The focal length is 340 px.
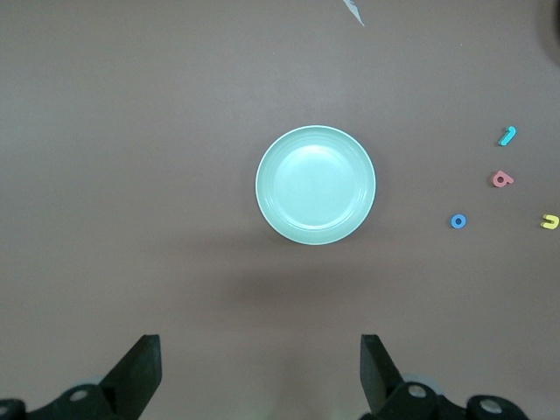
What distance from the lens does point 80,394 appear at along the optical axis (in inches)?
4.03

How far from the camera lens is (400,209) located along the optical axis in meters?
0.587

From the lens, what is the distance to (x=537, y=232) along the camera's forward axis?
1.931ft

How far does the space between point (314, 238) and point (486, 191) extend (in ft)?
1.010

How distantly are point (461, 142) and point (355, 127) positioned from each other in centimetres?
18.0

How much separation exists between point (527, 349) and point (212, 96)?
2.391 ft

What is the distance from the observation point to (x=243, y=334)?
0.631m

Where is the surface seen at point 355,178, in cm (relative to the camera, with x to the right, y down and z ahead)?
(12.3, -5.9, 57.2)

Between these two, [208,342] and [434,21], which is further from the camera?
[208,342]

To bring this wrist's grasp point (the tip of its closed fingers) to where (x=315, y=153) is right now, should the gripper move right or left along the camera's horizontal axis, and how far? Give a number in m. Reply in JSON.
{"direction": "right", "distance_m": 0.065}

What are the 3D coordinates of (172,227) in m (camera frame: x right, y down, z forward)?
(-0.195, 0.023, 0.600)

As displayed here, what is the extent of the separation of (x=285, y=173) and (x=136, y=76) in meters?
0.295

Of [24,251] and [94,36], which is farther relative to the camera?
[24,251]

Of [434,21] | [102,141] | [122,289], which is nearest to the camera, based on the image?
[434,21]

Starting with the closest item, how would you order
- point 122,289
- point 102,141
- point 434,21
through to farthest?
point 434,21
point 102,141
point 122,289

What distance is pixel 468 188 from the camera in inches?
22.78

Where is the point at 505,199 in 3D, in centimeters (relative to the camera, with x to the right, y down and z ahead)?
(38.4, -2.6, 58.0)

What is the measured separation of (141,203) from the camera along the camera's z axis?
59.5cm

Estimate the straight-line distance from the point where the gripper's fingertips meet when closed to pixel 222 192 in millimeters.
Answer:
446

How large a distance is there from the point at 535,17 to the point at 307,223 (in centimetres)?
48.4

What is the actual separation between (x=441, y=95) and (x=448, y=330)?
16.44 inches

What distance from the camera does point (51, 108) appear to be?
22.48 inches

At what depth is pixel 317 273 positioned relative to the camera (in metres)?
0.609

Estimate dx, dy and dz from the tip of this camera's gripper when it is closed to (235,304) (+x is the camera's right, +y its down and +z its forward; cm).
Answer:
(-7.6, 10.3, 45.7)

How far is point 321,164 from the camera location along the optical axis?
0.572 meters

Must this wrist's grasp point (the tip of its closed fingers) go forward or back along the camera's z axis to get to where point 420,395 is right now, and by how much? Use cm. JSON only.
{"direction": "back", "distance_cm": 6.3}

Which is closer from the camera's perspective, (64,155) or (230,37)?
(230,37)
